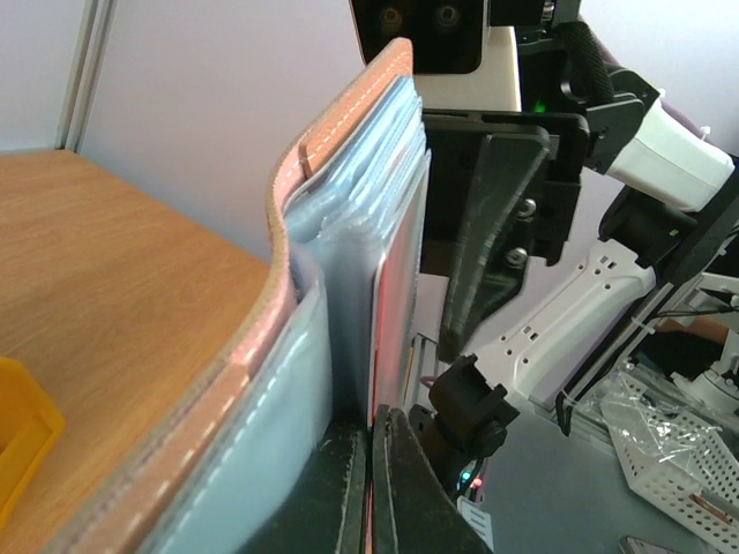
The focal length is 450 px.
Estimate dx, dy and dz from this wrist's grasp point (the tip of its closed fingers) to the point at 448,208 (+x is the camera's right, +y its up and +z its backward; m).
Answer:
(0.032, 0.060, -0.085)

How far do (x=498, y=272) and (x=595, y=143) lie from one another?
0.14 metres

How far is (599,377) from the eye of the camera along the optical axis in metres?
0.77

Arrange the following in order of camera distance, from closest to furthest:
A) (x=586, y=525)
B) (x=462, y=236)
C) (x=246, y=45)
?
(x=462, y=236) → (x=586, y=525) → (x=246, y=45)

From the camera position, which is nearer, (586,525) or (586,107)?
(586,107)

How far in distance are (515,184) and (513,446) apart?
2.022ft

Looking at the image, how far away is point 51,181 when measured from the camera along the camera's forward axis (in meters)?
0.68

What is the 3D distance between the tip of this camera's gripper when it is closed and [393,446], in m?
0.02

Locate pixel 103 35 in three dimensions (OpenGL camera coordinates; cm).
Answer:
(-43.5, 39.6, -74.2)

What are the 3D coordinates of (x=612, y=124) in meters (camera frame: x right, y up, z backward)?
(0.138, 0.084, -0.250)

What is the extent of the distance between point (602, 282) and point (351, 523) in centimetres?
45.8

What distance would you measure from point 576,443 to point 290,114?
730 mm

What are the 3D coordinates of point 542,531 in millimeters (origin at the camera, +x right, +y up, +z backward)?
(215, -314, -545)

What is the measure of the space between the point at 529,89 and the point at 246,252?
0.62m

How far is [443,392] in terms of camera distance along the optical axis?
1.601ft

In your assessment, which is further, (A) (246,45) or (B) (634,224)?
(A) (246,45)

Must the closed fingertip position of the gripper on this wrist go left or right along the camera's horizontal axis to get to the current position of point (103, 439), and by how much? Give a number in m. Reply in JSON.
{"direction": "left", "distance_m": 0.227}

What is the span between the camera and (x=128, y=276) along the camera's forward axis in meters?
0.58

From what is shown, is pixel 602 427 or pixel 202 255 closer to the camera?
pixel 202 255

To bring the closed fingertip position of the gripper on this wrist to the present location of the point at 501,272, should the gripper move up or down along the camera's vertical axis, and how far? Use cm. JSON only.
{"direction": "up", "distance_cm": 3.4}

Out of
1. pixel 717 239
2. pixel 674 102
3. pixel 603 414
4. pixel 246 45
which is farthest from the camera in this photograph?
pixel 603 414

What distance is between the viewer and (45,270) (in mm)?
519

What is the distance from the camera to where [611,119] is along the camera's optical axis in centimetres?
24.8

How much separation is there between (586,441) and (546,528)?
11.13 inches

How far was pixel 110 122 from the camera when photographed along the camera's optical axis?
79.6 cm

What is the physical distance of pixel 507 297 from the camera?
17.4cm

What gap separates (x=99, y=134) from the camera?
80.7 centimetres
